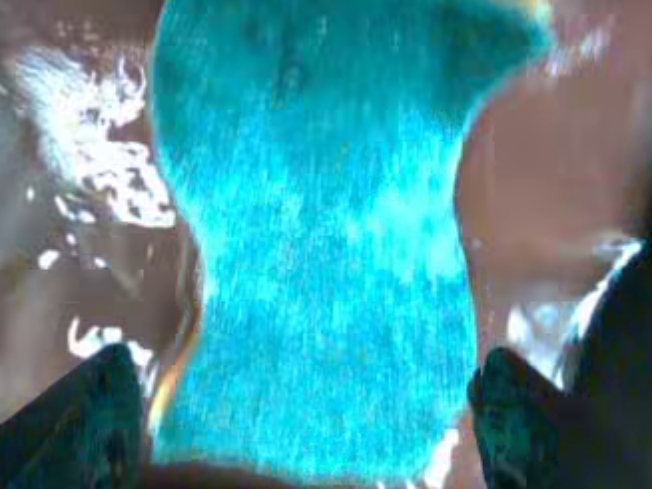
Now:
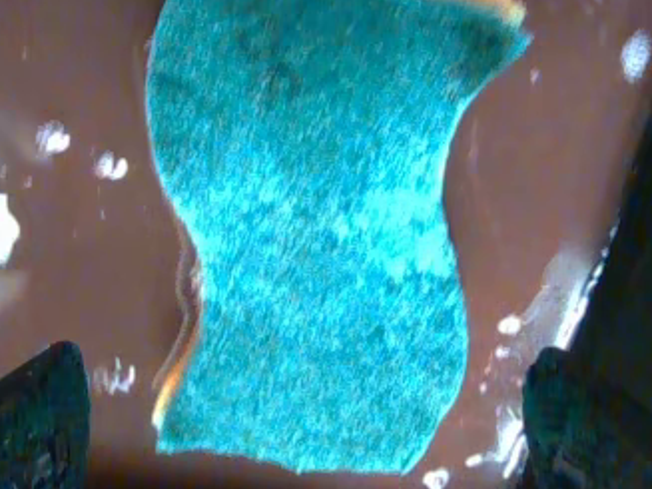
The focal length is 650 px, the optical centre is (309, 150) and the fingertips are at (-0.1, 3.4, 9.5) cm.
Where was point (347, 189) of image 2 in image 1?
[357, 186]
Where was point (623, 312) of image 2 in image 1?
[641, 319]
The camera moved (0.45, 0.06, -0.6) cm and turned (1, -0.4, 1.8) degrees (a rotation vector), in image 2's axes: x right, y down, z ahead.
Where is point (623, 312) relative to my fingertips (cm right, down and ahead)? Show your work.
Match in image 1: (641, 319)
Lens distortion: small
Corrected for the turn = (641, 319) rotated by (-1, 0.4, -1.8) degrees = (654, 321)
Shift in x = 654 - 623 = 31 px
Pixels from centre = 654 - 309 = 345 px
Depth = (focal length · move right - pixels from centre · move ahead) / shift = (650 · 0.45 - 345 · (-0.6)) / 31 = (292.5 - (-207)) / 31 = 499.5 / 31 = 16.1 cm
Right of the camera = (x - centre x) · depth / focal length = (623 - 309) · 16.1 / 650 = 7.8 cm
Down from the camera = (y - centre y) · depth / focal length = (312 - 150) · 16.1 / 650 = 4.0 cm
From the fingertips = (right, down, depth) - fingertips = (7.8, 4.0, 16.1) - (-0.1, 3.4, 9.5) = (7.9, 0.6, 6.6) cm
Between the fingers? no
